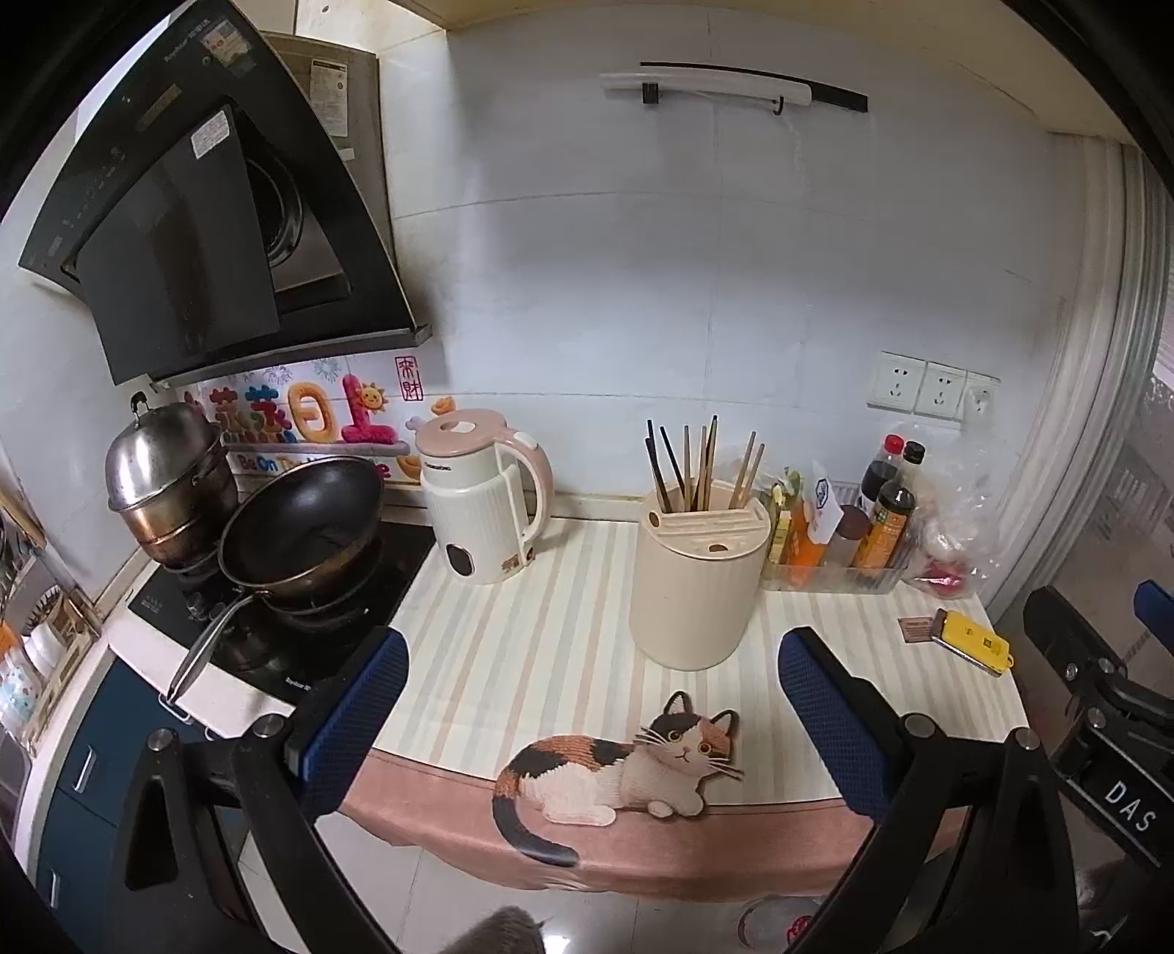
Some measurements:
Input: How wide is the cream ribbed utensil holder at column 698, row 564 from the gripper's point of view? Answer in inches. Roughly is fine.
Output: roughly 6 inches
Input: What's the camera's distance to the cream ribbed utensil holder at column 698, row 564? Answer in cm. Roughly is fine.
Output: roughly 42 centimetres
